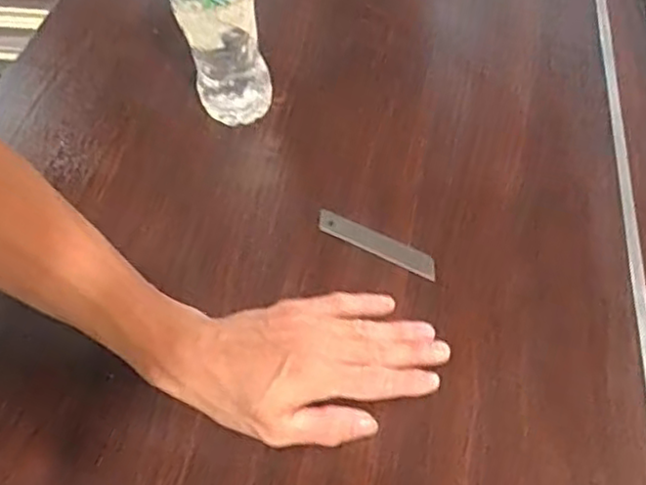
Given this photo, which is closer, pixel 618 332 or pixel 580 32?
pixel 618 332

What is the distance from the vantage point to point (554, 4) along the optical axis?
0.679 metres

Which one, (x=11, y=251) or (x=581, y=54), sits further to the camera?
(x=581, y=54)

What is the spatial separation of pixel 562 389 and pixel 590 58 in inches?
13.56

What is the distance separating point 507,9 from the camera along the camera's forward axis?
72.0 centimetres

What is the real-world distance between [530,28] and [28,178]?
0.507 metres

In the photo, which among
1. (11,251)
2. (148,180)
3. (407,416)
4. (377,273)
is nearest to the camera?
(11,251)

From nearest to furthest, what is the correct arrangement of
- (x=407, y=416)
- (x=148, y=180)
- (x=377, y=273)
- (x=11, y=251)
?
(x=11, y=251) < (x=407, y=416) < (x=377, y=273) < (x=148, y=180)

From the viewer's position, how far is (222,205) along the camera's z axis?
0.583 m

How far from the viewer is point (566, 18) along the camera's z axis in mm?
662

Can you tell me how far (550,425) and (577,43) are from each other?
38.8 centimetres

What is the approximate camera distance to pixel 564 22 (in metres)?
0.662

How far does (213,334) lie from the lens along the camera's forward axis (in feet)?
1.425

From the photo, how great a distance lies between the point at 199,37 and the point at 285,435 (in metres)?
0.316

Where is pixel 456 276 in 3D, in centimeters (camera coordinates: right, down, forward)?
(9.7, 2.4, 49.6)

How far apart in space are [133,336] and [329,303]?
126mm

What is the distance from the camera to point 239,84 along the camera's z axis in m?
0.606

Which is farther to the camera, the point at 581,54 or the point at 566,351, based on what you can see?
the point at 581,54

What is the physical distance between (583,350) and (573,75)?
30.6cm

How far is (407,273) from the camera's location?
50.4 centimetres

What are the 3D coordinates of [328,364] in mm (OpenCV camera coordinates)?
(4, 73, 412)

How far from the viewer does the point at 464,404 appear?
1.457ft

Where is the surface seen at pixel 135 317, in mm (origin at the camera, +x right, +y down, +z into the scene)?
(-112, 45, 419)
